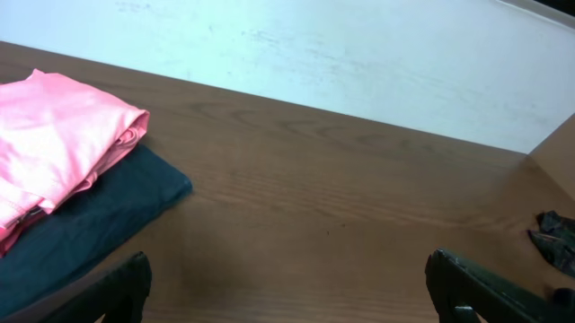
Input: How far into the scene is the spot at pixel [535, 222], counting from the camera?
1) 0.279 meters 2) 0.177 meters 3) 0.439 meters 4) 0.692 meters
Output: 4) 0.692 meters
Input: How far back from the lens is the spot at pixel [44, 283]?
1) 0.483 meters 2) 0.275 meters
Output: 2) 0.275 meters
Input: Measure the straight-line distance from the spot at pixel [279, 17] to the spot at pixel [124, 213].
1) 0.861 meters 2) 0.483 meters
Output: 2) 0.483 meters
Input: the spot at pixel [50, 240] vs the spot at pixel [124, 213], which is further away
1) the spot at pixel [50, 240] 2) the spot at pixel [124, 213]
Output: 2) the spot at pixel [124, 213]
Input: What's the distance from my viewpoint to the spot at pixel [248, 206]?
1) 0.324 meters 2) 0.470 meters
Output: 2) 0.470 meters
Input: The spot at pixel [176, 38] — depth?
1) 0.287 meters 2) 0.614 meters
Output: 2) 0.614 meters
